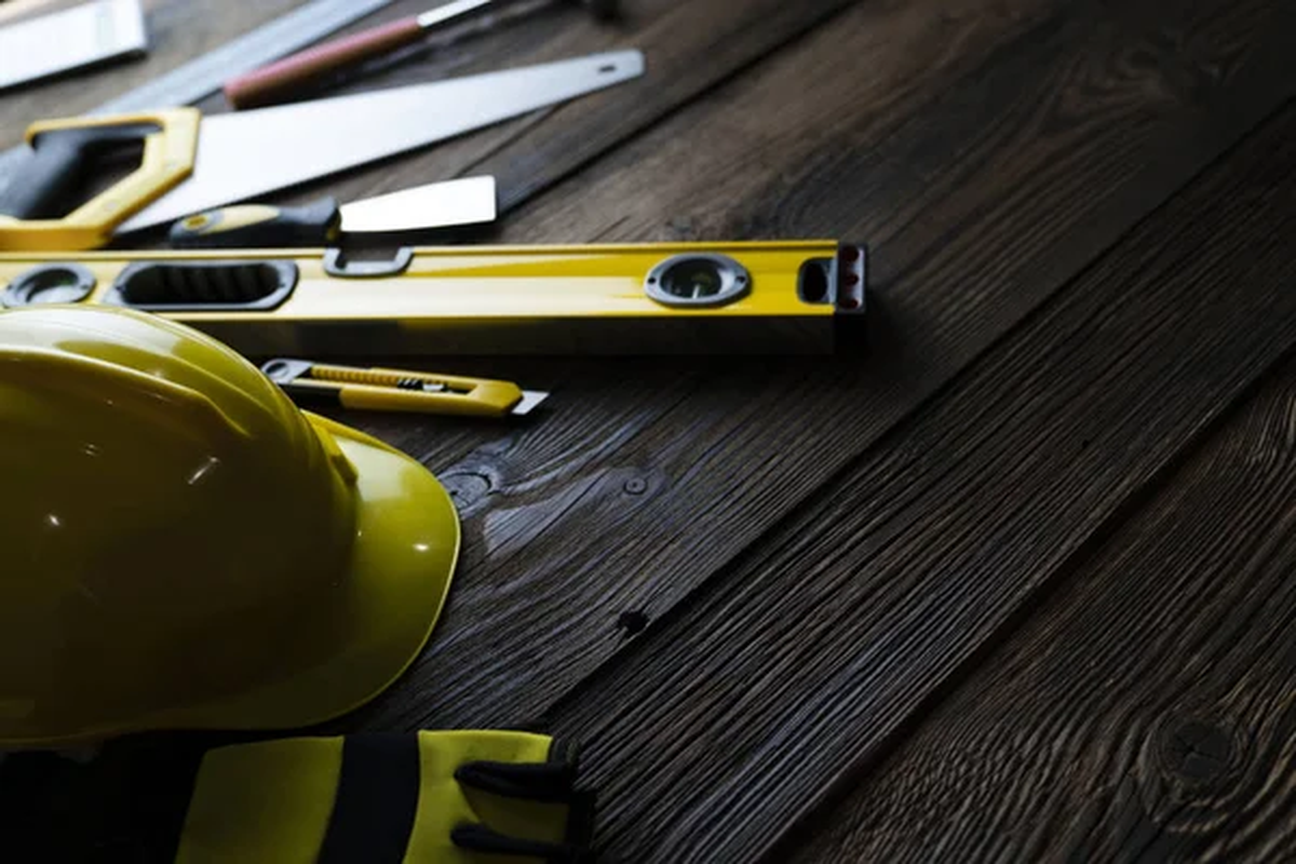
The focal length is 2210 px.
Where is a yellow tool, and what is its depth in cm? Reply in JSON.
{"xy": [400, 389], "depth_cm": 127.7}
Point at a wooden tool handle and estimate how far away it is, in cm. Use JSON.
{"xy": [318, 63], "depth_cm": 153.8}
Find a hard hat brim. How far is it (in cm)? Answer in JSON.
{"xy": [370, 603], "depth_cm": 115.7}
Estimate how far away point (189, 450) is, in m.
1.068
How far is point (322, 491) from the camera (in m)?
1.134
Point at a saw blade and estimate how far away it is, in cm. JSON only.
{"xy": [363, 128], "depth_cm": 149.1}
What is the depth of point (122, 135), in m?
1.500
